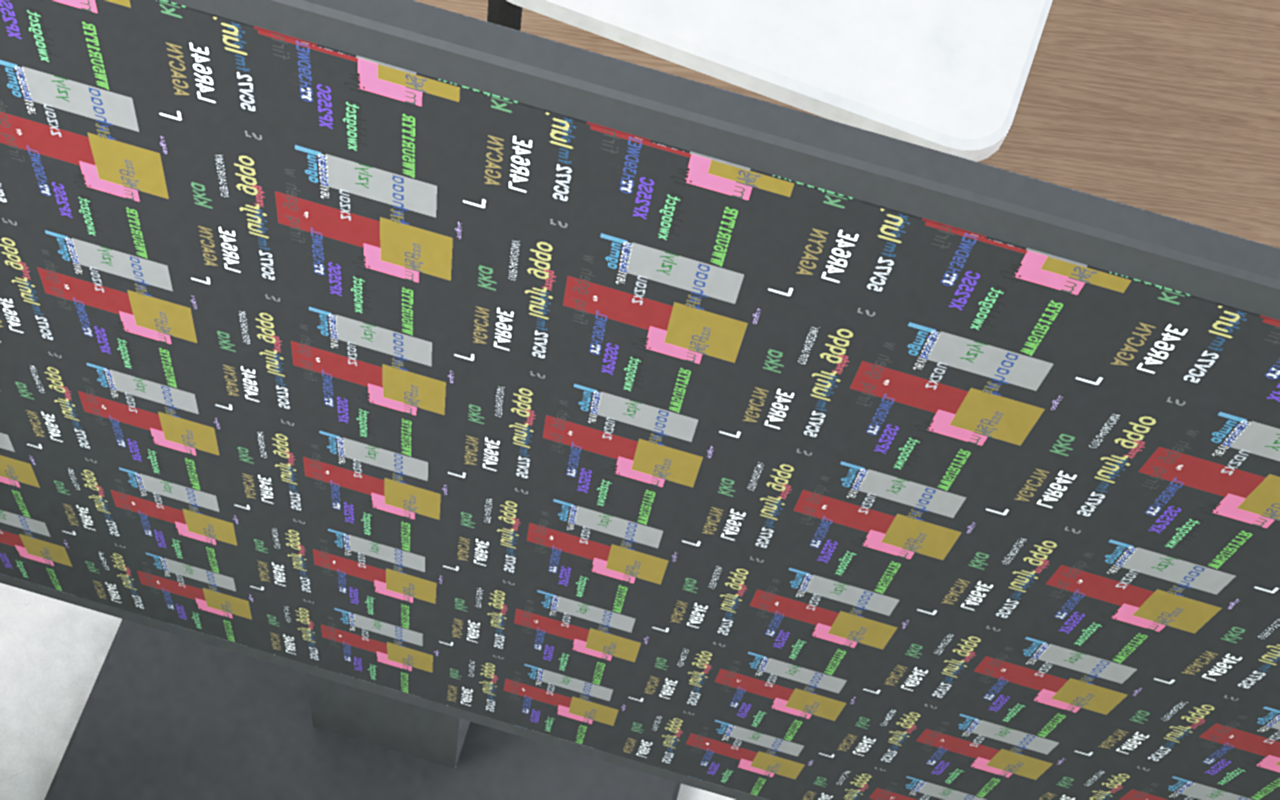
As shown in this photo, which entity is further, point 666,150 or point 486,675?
point 486,675

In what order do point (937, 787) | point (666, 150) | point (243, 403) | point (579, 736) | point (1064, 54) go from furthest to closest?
point (1064, 54) → point (579, 736) → point (937, 787) → point (243, 403) → point (666, 150)

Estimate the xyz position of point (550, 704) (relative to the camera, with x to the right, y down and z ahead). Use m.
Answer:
(-0.027, 0.093, 0.560)

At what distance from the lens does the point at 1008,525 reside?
0.39 metres

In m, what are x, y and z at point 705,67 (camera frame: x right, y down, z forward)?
(0.051, -0.258, 1.425)

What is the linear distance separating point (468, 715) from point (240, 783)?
0.410ft

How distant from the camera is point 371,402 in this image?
0.41 metres

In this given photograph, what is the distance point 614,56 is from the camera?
77.89 inches

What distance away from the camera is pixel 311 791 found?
26.41 inches

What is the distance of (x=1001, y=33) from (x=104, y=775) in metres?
1.02

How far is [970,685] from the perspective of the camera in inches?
18.28

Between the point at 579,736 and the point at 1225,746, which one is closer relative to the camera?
the point at 1225,746

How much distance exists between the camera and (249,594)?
54.6 cm

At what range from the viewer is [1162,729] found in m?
0.46

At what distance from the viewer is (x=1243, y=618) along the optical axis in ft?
1.30

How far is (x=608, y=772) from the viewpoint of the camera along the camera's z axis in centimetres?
68.7

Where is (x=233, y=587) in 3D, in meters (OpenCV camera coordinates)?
(-0.120, 0.056, 0.544)

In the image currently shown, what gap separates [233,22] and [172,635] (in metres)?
0.43

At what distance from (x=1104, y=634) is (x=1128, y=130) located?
1.69 meters

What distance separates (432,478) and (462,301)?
86 millimetres

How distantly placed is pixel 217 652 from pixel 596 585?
0.882ft

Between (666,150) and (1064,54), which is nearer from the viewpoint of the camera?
(666,150)

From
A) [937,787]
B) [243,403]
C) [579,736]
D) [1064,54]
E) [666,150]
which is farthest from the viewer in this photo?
[1064,54]
